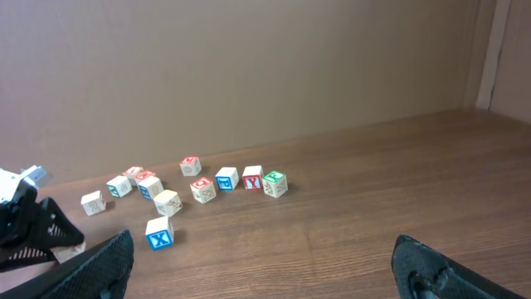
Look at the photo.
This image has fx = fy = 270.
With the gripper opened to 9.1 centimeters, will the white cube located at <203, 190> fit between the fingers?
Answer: yes
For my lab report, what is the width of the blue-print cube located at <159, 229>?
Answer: around 3.4 centimeters
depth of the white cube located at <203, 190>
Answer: around 45.2 centimeters
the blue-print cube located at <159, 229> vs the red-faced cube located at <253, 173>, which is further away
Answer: the red-faced cube
